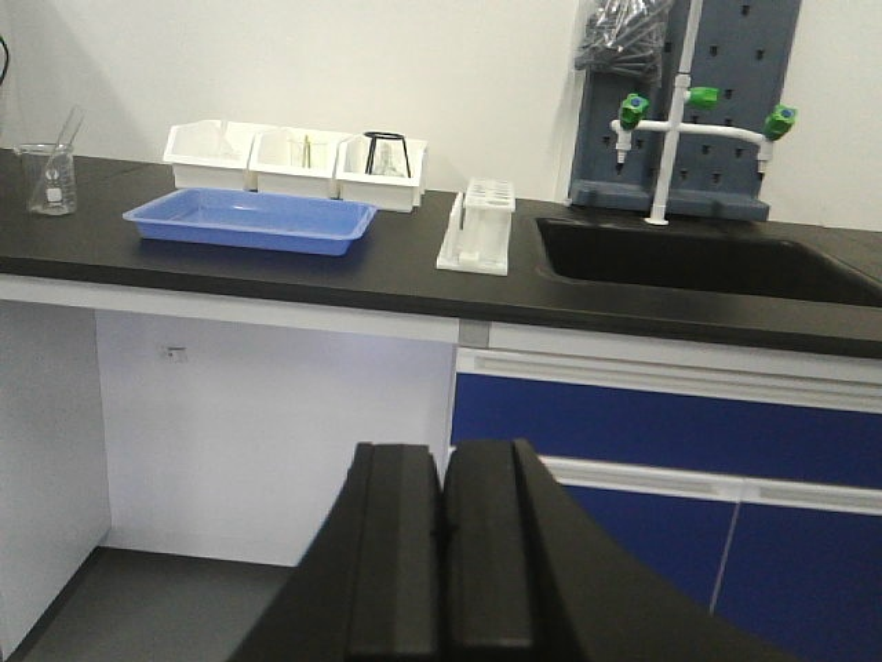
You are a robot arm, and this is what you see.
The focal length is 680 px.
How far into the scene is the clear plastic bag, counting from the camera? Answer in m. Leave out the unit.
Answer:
1.328
